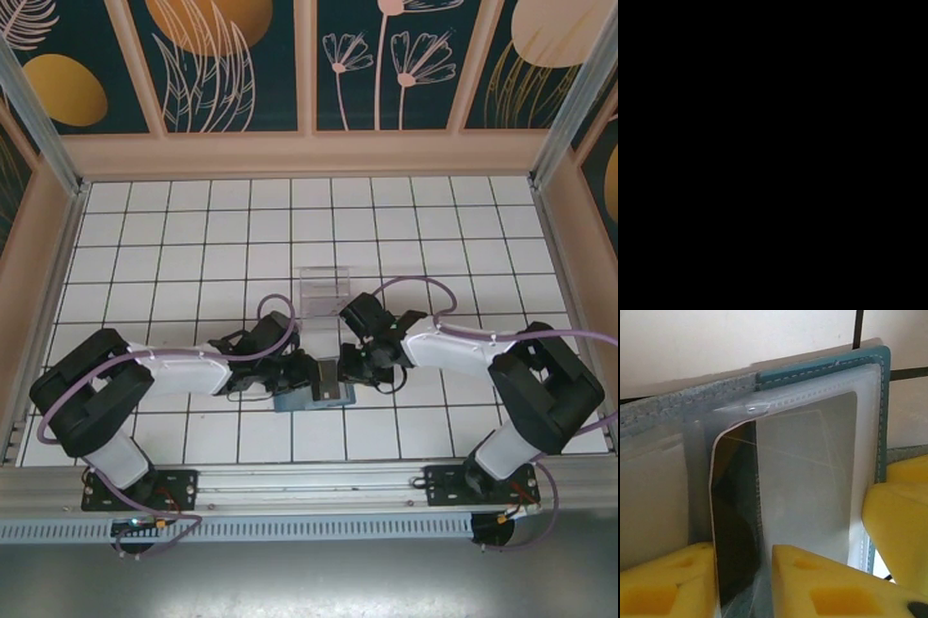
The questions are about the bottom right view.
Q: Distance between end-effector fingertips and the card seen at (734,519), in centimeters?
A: My estimate: 1.1 cm.
